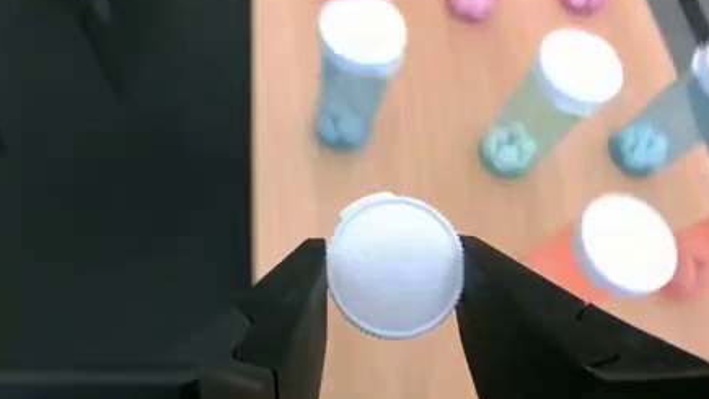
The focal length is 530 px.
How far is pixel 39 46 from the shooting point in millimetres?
379

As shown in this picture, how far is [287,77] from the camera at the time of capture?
227mm

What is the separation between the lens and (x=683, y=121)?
20.4cm

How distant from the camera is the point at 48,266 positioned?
32.3 cm

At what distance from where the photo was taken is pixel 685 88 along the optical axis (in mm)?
198

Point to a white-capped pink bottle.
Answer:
(393, 267)

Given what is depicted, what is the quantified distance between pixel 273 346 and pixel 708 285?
195 millimetres

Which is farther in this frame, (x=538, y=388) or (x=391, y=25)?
(x=391, y=25)

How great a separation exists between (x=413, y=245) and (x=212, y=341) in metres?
0.05

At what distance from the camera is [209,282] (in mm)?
334

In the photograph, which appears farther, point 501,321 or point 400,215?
point 400,215

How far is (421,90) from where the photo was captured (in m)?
0.23

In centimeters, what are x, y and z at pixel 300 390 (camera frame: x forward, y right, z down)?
(7.4, -0.8, 2.6)

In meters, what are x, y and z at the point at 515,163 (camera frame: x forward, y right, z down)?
(0.213, 0.064, -0.015)

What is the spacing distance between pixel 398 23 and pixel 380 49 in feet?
0.04

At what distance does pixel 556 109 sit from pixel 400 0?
10.8cm

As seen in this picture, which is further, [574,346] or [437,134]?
[437,134]

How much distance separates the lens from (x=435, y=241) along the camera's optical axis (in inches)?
4.17
